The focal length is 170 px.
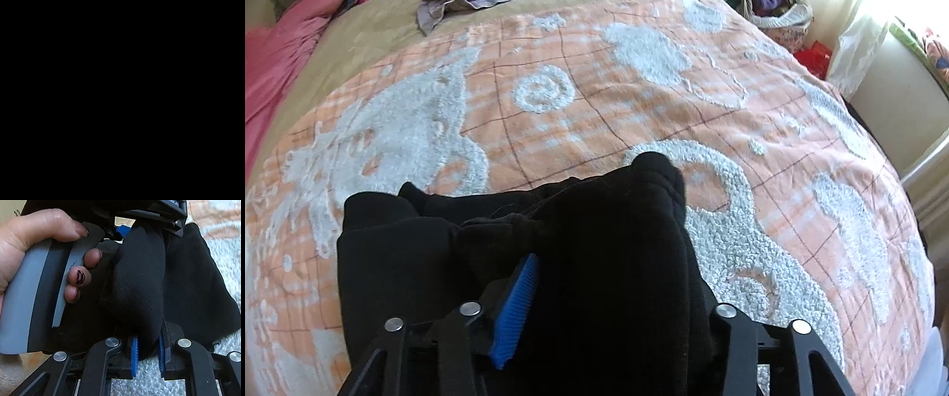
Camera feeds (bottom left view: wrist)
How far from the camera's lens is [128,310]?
0.086 meters

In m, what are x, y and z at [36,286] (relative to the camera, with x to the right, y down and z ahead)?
(-0.058, -0.005, 0.105)

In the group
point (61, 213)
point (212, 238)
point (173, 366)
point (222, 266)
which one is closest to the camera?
point (173, 366)

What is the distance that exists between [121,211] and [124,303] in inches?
2.98

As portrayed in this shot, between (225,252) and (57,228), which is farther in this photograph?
(225,252)

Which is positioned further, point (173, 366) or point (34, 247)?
point (34, 247)

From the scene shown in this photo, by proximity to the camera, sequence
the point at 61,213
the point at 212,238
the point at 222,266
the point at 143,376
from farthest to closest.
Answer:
the point at 212,238, the point at 222,266, the point at 143,376, the point at 61,213

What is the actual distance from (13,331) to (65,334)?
0.044 m

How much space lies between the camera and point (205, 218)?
30.4 centimetres

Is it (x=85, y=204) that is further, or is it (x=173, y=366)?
(x=85, y=204)

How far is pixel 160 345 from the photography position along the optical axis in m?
0.079

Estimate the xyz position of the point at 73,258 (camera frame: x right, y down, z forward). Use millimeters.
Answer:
(-36, -28, 121)

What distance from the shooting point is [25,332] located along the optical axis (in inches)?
3.98

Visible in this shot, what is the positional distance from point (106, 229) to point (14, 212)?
2.911 meters

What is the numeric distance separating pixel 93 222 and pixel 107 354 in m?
0.102

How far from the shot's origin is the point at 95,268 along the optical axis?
135mm

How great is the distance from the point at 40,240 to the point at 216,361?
0.120 m

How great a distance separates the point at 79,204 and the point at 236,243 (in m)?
0.220

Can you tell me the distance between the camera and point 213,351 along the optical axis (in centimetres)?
11.7

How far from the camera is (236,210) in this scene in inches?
9.88

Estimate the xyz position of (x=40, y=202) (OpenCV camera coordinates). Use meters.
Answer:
(-0.058, -0.060, 0.091)

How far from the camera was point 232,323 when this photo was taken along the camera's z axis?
0.369ft

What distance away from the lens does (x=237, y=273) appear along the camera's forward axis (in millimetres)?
158
